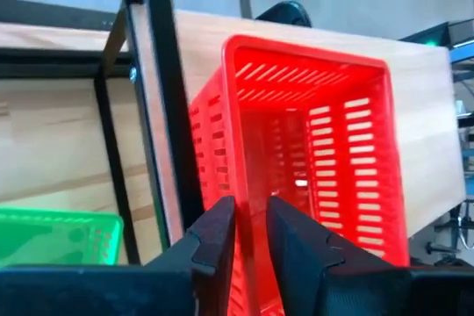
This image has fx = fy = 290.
Question: Please report the left/right offset of the red basket at pixel (292, 104) from the gripper. (Unit: centimeters)
Answer: 3.2 cm right

Question: For the fingers to point straight at the green basket at pixel (0, 237), how much horizontal and vertical travel is needed? (Unit: centimeters)
Answer: 18.9 cm left, 7.6 cm down

Question: Along the gripper's axis, how far is the green basket at pixel (0, 237) ahead of the jaws? (Unit: centimeters)
Answer: 8.8 cm

Question: Homework: given the wrist camera view, must the robot's hand move up or down to point directly at the red basket at pixel (292, 104)?
Answer: up

Question: What is the depth gap between the gripper fingertips and the red basket at pixel (292, 104), along the approach direction only? (Unit: centimeters)
Answer: 9.7 cm

